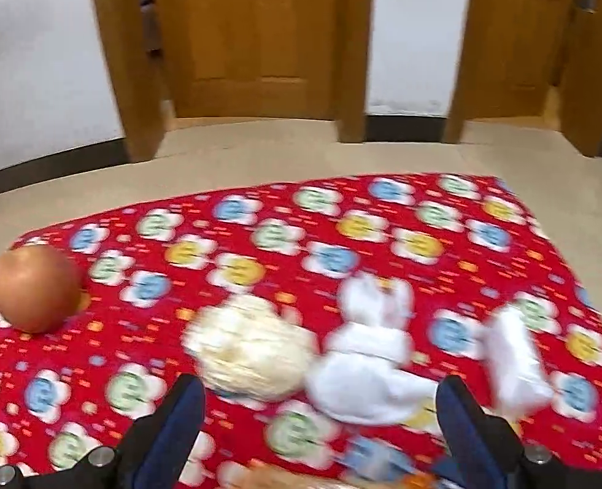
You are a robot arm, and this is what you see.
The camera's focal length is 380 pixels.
pixel column 523, row 227 camera depth: 1 ft
Distance (pixel column 523, row 227, pixel column 151, row 387): 1 ft
range to pixel column 540, row 105: 6 ft
